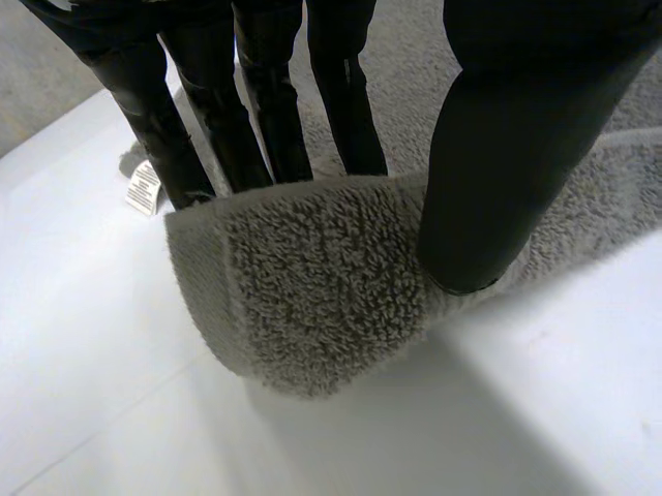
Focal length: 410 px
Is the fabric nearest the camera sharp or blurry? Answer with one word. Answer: Sharp
With the surface at 146,468 as zero, what's the depth of the surface at 126,238? Answer: 0.120 m
Taking depth into account, what's the distance between the tag at 141,188 and the surface at 146,468? Answer: 0.221 m
Which of these two is further from the camera: the tag at 141,188, the surface at 435,446? Answer: the tag at 141,188
How far apart are the surface at 468,430 and the surface at 385,400 in real space, point to point? Answer: 0.030 m
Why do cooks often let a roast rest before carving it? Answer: Resting helps the meat hold on to its juices when it is cut.
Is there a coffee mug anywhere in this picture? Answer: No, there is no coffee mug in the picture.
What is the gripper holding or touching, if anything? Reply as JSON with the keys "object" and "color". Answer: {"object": "towel", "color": "gray"}
